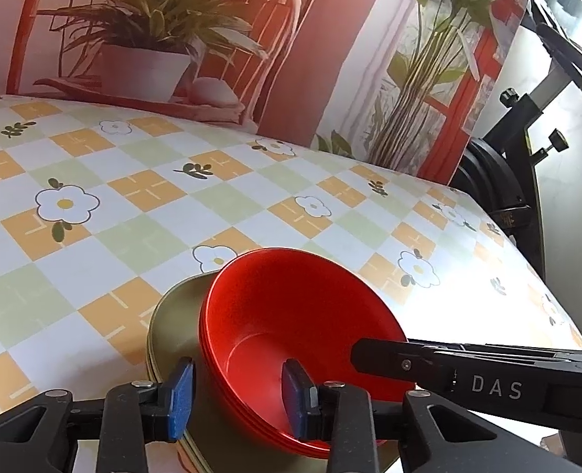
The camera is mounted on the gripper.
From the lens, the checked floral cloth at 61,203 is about 290mm away.
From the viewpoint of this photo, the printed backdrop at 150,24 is 484mm away.
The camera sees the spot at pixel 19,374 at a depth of 170mm.
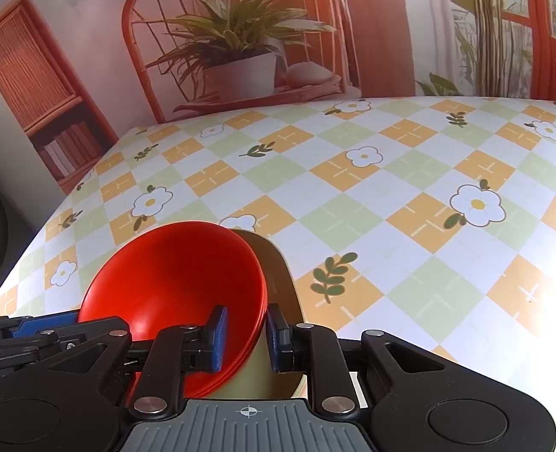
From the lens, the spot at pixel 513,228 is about 229mm away.
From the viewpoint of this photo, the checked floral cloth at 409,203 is 280mm away.
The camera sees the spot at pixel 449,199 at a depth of 271mm.
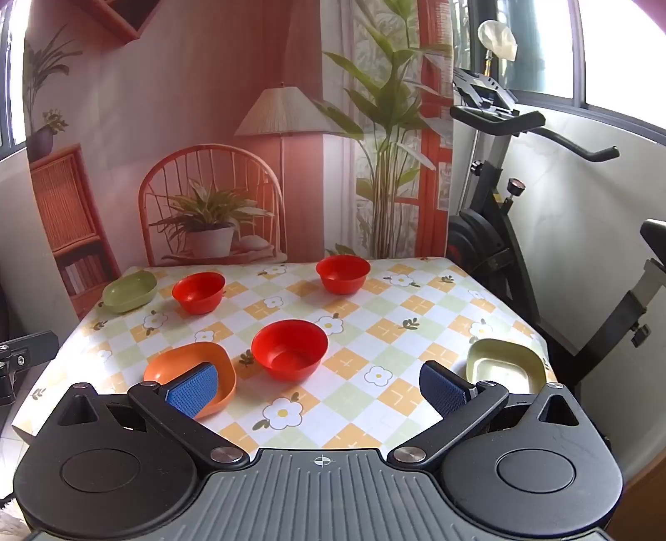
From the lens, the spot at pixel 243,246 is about 881mm away.
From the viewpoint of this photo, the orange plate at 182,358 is 481mm away.
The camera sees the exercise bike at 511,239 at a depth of 765mm.
